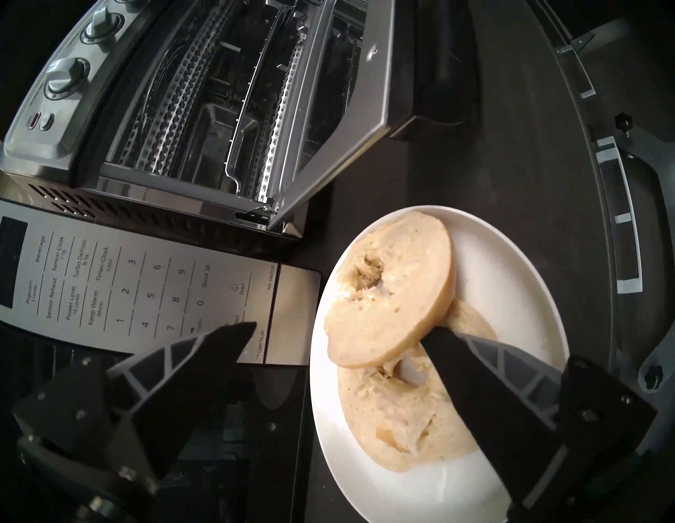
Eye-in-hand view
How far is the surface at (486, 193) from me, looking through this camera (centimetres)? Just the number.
12.8
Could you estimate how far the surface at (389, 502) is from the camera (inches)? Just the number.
4.7
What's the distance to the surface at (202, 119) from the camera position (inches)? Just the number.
19.7
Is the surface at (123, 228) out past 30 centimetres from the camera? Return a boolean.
False
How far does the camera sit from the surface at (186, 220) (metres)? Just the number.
0.227
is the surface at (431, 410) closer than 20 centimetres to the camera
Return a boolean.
True
